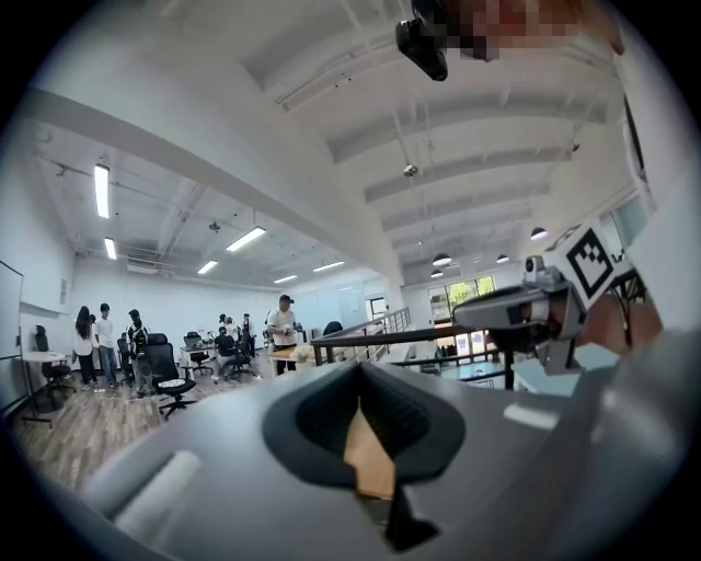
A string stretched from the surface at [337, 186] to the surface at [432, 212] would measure 3.23 m.
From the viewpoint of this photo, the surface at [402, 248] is 5.84 m away.
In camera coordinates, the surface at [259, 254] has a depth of 5.22 m.
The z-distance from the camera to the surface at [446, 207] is 4.17 m.
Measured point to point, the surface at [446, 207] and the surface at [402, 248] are 2.10 m apart.
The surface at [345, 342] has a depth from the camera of 1.35 m.
